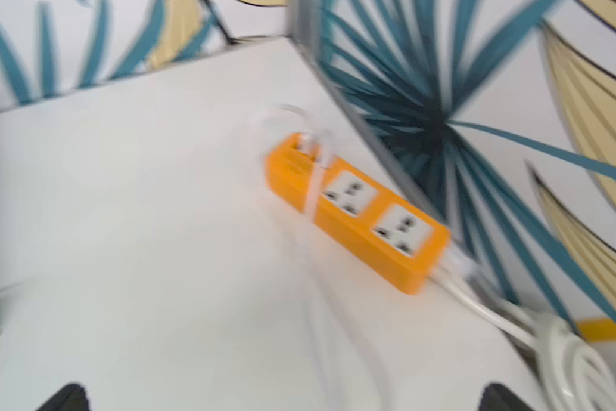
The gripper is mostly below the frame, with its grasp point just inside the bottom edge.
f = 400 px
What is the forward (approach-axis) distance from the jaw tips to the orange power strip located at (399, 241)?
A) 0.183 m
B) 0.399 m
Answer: A)
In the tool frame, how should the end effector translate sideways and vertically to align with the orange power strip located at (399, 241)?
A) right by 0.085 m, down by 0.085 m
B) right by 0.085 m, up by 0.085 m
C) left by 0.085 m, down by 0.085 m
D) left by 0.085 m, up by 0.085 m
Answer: A)
